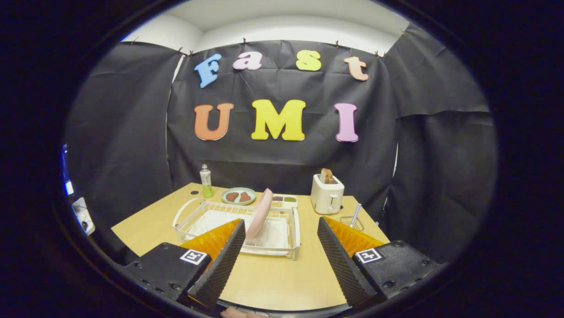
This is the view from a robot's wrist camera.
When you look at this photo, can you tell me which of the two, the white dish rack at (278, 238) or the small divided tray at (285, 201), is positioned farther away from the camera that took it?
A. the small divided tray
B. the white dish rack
A
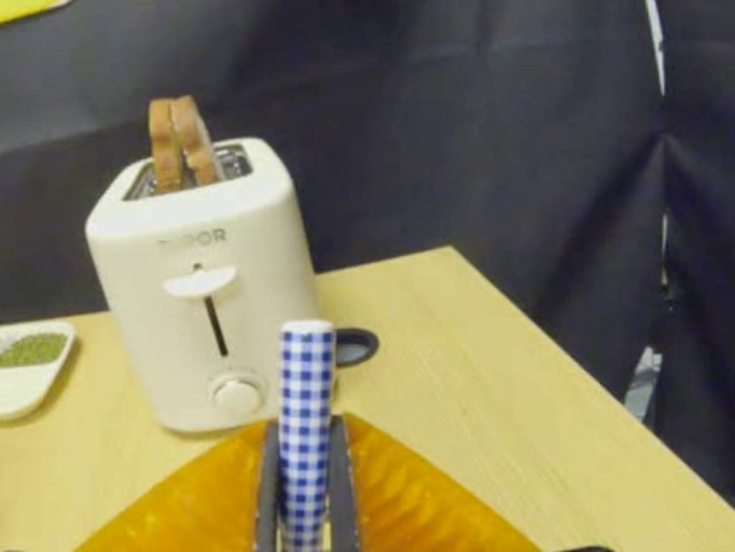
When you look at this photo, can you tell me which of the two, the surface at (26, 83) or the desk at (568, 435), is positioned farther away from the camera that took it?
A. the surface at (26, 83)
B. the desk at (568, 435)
A
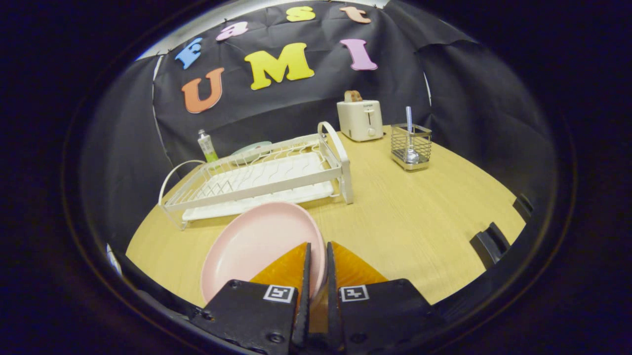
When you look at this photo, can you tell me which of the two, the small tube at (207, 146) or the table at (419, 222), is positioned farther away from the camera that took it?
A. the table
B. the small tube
B
